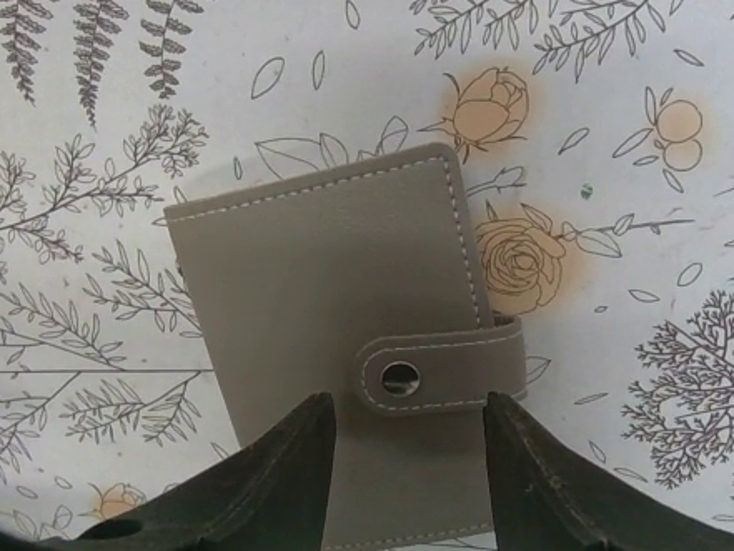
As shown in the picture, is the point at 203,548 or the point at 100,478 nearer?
the point at 203,548

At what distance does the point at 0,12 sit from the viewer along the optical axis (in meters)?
0.179

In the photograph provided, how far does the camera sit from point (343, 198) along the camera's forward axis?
0.504ft

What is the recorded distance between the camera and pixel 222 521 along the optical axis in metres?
0.077

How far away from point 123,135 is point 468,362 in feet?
0.358

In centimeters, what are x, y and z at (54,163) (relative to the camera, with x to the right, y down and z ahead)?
(-8.6, -3.0, 18.8)

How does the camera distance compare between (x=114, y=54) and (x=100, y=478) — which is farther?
(x=100, y=478)

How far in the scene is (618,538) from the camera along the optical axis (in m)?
0.068

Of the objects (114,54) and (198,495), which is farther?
(114,54)

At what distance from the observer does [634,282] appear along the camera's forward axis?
163mm

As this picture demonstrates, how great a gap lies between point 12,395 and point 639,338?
0.634ft

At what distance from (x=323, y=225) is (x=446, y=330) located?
0.127 ft

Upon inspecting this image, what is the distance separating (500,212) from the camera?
0.542 feet

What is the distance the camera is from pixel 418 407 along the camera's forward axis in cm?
16.3

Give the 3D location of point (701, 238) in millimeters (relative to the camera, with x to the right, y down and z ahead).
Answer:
(83, -9, 156)

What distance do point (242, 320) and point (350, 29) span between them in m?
0.076

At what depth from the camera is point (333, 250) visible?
15.7 centimetres

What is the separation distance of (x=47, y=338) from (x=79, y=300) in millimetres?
19

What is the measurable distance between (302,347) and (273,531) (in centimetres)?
7.9

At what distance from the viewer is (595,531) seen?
0.071m

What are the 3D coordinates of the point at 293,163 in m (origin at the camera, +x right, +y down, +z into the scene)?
(-0.019, -0.029, 0.173)

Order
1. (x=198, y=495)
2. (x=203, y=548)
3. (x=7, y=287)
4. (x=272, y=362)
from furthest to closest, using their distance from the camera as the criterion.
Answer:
(x=7, y=287) > (x=272, y=362) > (x=198, y=495) > (x=203, y=548)

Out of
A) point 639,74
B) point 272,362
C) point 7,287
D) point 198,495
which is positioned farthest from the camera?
point 7,287
